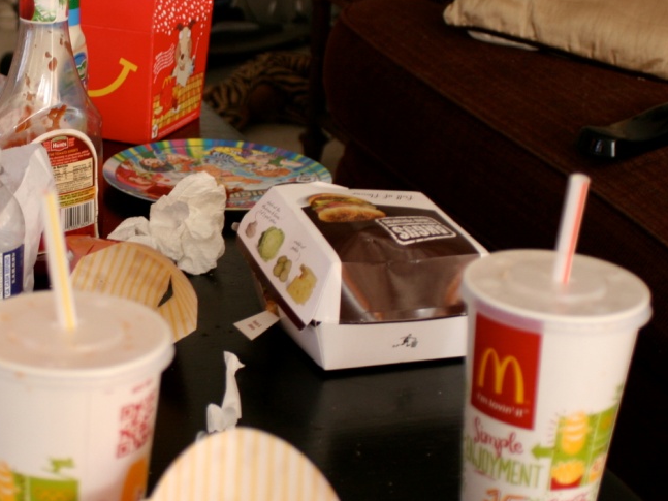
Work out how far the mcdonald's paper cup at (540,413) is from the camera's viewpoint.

Approx. 76.6 cm

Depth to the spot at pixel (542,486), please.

Approx. 78.4 cm

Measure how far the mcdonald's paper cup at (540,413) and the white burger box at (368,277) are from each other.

Approx. 24.2 cm

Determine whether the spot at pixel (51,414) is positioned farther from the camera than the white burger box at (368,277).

No

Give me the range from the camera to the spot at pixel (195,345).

Approx. 104.5 cm

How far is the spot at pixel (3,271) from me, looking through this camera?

Approx. 96.5 cm

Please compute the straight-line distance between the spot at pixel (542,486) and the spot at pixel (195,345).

Approx. 30.1 cm

